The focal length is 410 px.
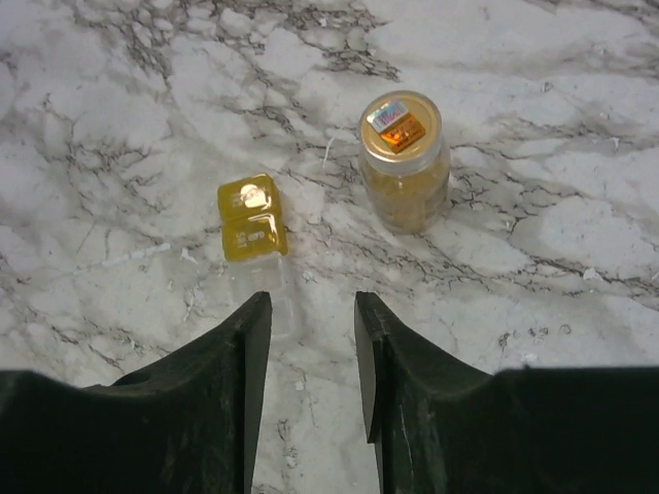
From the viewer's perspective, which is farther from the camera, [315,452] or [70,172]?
[70,172]

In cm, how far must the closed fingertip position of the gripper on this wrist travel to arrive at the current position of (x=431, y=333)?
13.1

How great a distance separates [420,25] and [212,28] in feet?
0.61

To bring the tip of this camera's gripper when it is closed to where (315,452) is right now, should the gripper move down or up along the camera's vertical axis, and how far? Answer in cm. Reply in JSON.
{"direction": "down", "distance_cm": 10.9}

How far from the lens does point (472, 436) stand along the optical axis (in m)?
0.04

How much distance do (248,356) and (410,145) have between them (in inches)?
5.01

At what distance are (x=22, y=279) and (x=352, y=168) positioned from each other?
0.29 metres

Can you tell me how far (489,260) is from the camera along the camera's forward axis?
0.26 meters

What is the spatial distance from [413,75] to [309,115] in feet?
0.28

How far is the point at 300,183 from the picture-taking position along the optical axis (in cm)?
30.3

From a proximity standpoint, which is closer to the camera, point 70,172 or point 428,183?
point 428,183

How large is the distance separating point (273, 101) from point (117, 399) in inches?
12.47

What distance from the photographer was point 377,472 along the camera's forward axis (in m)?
0.10

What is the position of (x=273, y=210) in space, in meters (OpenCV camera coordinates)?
(-0.039, -0.026, 0.276)

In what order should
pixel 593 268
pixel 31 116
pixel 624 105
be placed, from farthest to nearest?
pixel 31 116, pixel 624 105, pixel 593 268

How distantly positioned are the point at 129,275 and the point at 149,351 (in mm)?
64

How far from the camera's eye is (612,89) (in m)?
0.27

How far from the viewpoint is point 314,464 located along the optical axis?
9.85 inches

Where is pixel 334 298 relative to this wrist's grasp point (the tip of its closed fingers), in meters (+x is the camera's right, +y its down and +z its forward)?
(0.009, 0.016, 0.125)

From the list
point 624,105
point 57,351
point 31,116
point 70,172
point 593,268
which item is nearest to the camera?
point 593,268

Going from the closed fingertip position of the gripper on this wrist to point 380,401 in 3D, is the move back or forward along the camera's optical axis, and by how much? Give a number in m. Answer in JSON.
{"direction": "back", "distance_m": 0.059}

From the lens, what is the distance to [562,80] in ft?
0.91

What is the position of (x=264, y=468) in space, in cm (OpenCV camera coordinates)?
(-4.3, 14.0, 25.6)

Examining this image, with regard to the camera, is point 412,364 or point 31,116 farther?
point 31,116

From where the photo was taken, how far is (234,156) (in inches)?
12.67

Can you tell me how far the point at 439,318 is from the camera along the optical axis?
256 millimetres

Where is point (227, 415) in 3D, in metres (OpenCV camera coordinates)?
(-0.021, 0.034, 0.082)
